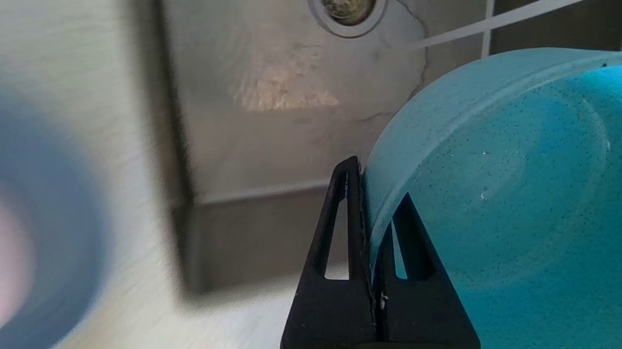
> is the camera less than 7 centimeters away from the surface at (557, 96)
no
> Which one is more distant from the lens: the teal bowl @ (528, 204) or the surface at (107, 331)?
The surface at (107, 331) sits farther back.
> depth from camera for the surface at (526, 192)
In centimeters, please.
Estimated at 15.0 centimeters.
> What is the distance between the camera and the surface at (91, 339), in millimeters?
Roughly 293 millimeters.
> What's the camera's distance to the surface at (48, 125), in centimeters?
About 22.8 centimeters from the camera.
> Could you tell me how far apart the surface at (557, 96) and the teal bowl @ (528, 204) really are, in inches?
My estimate is 1.9 inches.
